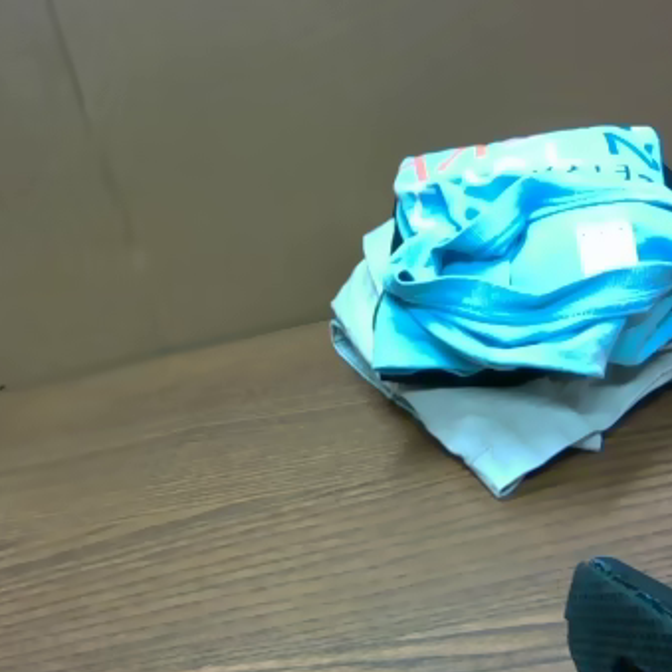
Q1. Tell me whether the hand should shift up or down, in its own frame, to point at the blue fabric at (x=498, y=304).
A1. down

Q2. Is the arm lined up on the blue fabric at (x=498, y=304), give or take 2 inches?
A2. nope

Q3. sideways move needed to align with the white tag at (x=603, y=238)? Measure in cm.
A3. right: 17 centimetres

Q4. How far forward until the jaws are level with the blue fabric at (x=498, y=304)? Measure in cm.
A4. 25 centimetres

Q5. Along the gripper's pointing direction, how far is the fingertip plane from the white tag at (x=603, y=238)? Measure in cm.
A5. 25 centimetres

